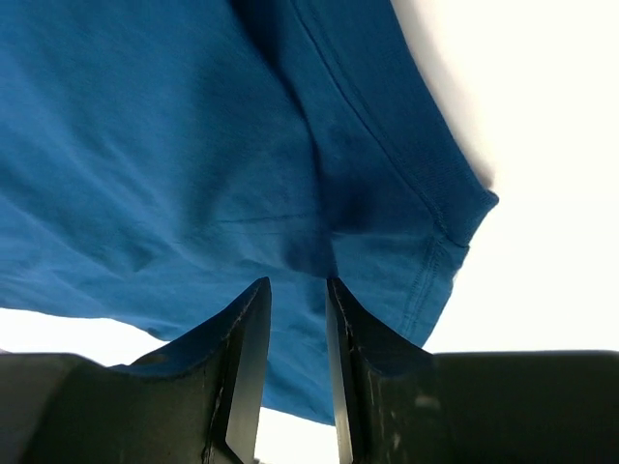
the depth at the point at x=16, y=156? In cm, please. About 17 centimeters.
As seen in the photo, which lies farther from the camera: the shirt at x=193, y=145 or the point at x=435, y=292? The point at x=435, y=292 is further away.
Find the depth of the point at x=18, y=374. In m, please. Approximately 0.03 meters.
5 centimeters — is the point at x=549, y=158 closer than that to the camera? no
